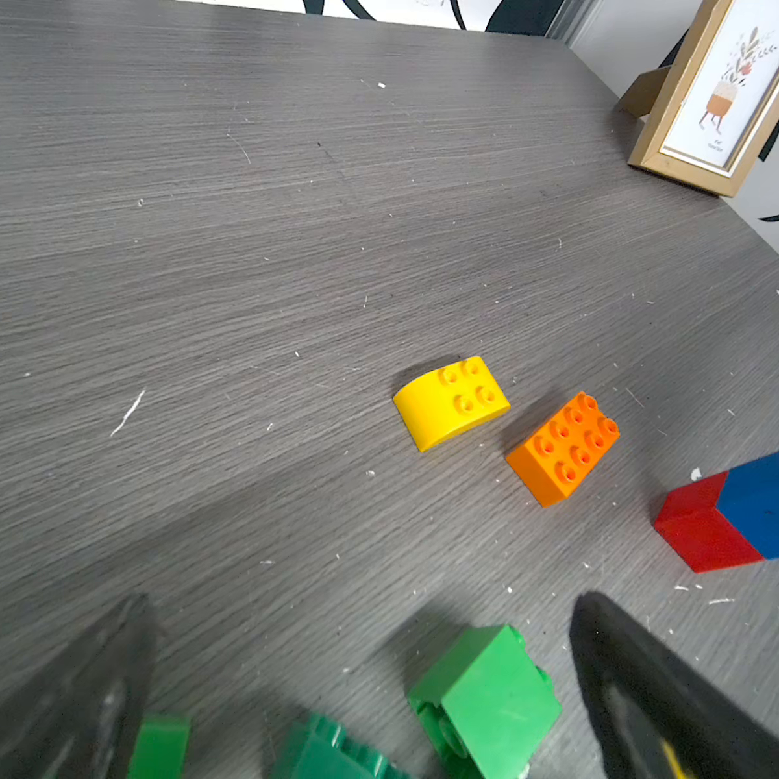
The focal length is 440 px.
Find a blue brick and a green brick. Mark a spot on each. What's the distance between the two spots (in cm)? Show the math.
Blue brick: pixel (770, 507), depth ≈ 20.3 cm
Green brick: pixel (485, 704), depth ≈ 15.1 cm
Gap in the image plane ≈ 15.7 cm
Depth gap = 20.3 - 15.1 = 5.2 cm
Distance = √(gap in the image plane² + depth gap²) = √(15.7² + 5.2²) = 16.5 cm
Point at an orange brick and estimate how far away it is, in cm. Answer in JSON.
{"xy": [559, 456], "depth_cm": 23.0}
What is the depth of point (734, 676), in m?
0.223
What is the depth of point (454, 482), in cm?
22.7
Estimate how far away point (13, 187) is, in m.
0.231
